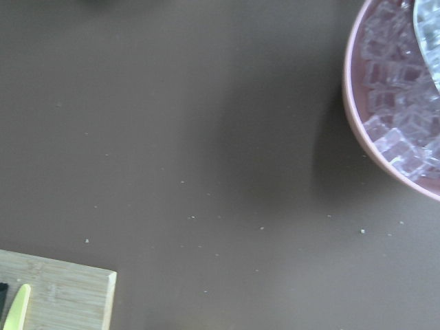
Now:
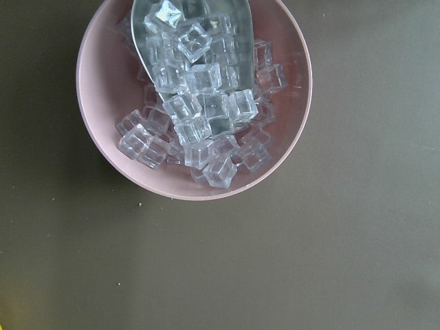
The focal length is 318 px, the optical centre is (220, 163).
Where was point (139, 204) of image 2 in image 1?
[362, 231]
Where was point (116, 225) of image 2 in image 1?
[336, 257]
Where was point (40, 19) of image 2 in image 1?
[243, 41]
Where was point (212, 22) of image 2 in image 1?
out of view
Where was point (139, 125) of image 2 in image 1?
[392, 129]
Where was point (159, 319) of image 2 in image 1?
out of view
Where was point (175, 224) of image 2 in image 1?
[409, 254]
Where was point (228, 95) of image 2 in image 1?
out of view
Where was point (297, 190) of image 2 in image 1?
out of view
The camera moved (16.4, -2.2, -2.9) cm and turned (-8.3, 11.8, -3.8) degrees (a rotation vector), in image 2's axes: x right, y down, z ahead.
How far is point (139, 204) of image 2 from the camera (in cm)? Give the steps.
In image 1: (362, 231)
Lens distortion: small
Without the rotation = (362, 231) rotated by (8.3, -11.8, 3.8) degrees = (284, 187)
Shift in x = 284 − 139 = 145 px
Pixels from centre = 284 − 220 = 64 px
Depth = (focal length × move right − pixels from centre × move ahead) ÷ shift = (318 × 16.4 − 64 × (-2.9)) ÷ 145 = (5215.2 − (-185.6)) ÷ 145 = 5400.8 ÷ 145 = 37.2 cm
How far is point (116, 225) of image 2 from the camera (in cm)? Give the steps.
In image 1: (336, 257)
Lens distortion: small
Without the rotation = (336, 257) rotated by (8.3, -11.8, 3.8) degrees = (259, 210)
Shift in x = 259 − 116 = 143 px
Pixels from centre = 259 − 220 = 39 px
Depth = (focal length × move right − pixels from centre × move ahead) ÷ shift = (318 × 16.4 − 39 × (-2.9)) ÷ 143 = (5215.2 − (-113.1)) ÷ 143 = 5328.3 ÷ 143 = 37.3 cm
